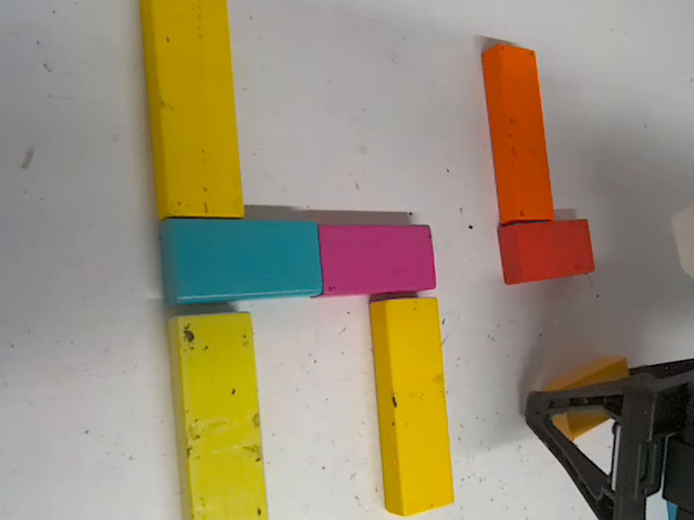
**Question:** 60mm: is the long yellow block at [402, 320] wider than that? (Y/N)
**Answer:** N

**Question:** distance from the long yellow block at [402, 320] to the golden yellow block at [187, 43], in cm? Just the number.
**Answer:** 13.3

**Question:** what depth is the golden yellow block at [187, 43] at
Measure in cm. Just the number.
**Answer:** 23.1

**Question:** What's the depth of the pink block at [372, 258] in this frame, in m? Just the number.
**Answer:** 0.270

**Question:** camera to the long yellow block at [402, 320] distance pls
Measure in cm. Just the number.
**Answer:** 27.5

